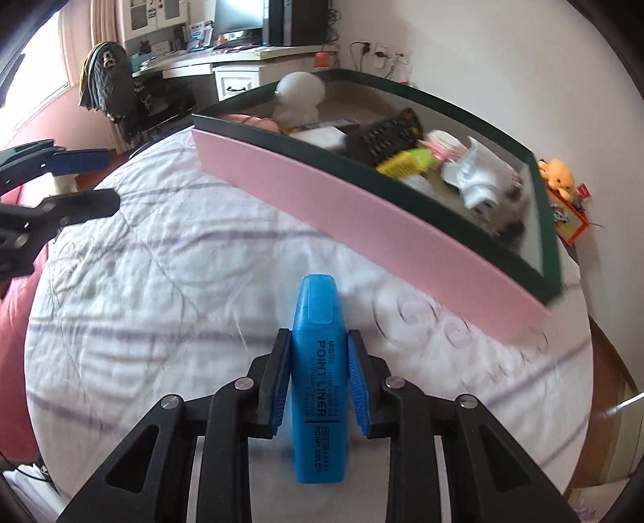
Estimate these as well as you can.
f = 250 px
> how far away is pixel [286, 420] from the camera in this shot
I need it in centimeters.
About 10.1 cm
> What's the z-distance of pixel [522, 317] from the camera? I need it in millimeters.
About 102 mm
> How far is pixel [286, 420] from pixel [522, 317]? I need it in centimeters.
About 13.7 cm
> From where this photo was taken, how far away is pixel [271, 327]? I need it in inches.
About 5.0 in
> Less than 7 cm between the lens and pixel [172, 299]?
No
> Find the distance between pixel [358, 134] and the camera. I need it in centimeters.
About 17.0 cm
